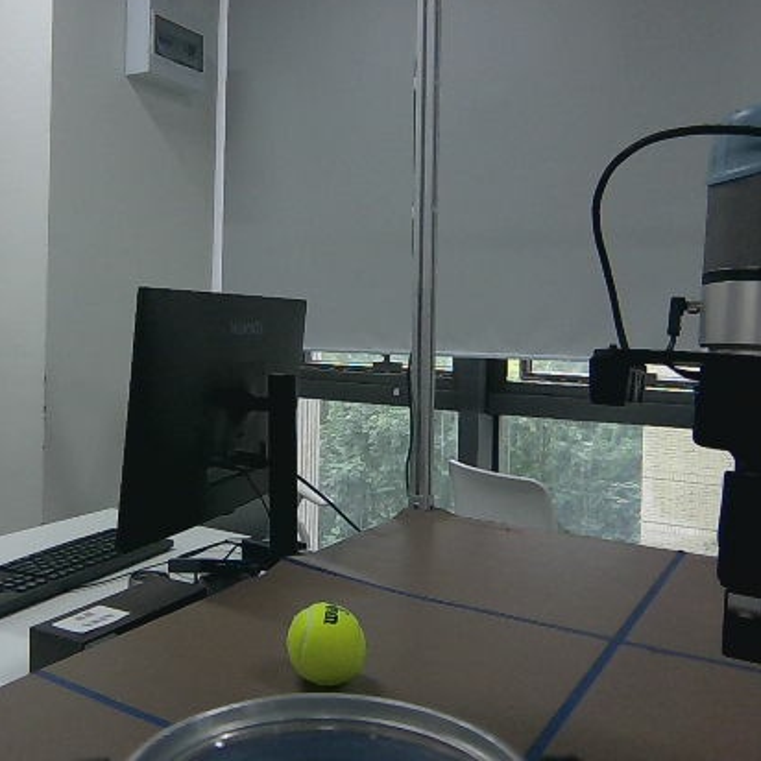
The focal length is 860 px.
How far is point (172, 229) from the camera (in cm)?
279.4
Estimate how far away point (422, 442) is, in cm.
137.9
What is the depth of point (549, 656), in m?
0.809
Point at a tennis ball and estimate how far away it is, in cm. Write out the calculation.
Position in the image: (326, 640)
Edge pixels: (293, 660), (361, 627)
Span in the image = √((361 − 293)² + (660 − 627)²) = 76 px
Physical span ≈ 6.4 cm
Distance from the camera = focal length × physical span / span in the image = 860 × 6.4 / 76 = 72.4 cm
